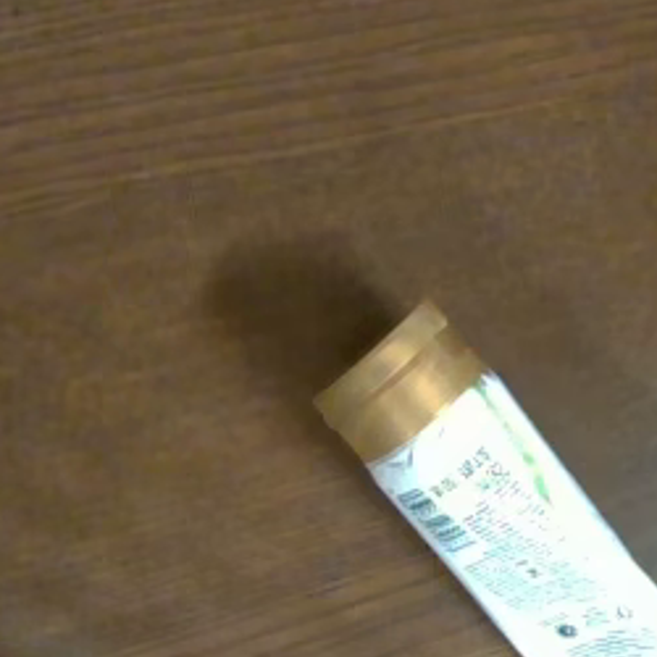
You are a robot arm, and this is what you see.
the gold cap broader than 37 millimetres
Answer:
nope
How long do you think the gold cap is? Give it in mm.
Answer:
43 millimetres
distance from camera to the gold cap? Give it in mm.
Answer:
239 millimetres
